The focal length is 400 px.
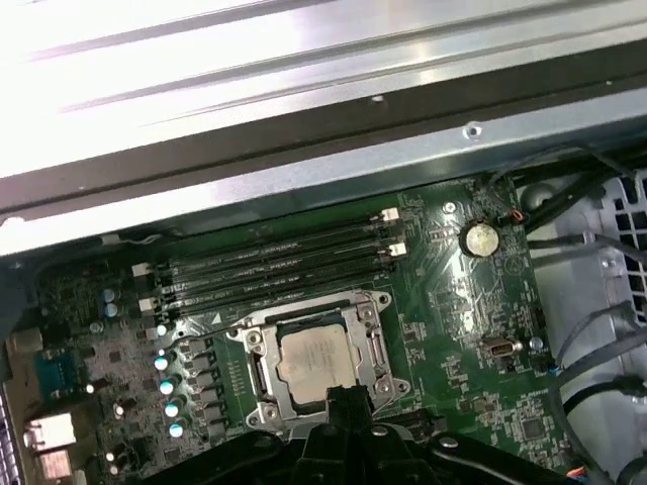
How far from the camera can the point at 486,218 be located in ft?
0.811

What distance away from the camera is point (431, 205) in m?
0.249

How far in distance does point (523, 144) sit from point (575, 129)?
0.040 ft

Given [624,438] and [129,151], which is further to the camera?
[624,438]

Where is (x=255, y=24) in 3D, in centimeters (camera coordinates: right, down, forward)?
(-4.5, -15.0, 26.9)

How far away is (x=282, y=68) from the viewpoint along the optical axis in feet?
0.884

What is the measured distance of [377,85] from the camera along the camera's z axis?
0.271 meters

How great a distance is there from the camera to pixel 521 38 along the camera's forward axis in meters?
0.271

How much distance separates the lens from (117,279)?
245 mm

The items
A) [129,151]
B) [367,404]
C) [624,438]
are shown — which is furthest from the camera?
[624,438]

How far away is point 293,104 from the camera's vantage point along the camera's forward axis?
0.270 m

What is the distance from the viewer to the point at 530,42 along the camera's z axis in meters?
0.272

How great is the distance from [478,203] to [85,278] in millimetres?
247

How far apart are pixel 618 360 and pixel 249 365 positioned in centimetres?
24.1

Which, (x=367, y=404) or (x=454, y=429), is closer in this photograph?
(x=367, y=404)

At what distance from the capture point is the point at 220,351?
0.246 meters

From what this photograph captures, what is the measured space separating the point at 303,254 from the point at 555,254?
0.168m

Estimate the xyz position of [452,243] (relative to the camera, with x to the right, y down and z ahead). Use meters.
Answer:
(0.081, -0.002, 0.249)

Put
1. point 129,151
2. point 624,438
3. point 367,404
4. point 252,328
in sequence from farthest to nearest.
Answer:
point 624,438 > point 252,328 > point 367,404 > point 129,151

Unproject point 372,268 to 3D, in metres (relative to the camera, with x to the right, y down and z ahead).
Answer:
(0.031, 0.013, 0.245)

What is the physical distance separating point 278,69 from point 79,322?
0.679 ft

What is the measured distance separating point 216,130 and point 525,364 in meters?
0.239

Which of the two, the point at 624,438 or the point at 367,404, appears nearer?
the point at 367,404
